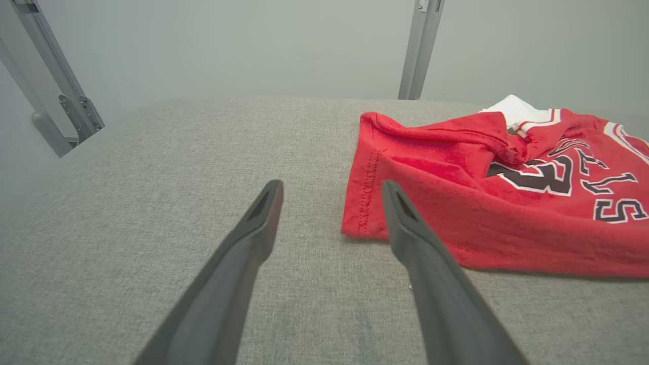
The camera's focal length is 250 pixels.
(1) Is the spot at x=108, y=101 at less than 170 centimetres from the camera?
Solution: Yes
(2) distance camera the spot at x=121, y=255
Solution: Roughly 18.0 centimetres
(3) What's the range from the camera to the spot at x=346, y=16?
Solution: Roughly 59.6 centimetres
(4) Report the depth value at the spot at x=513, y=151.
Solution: Roughly 23.5 centimetres
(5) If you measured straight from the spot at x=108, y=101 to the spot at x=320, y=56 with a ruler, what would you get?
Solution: Roughly 68.2 centimetres
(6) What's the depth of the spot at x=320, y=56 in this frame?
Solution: Roughly 65.5 centimetres
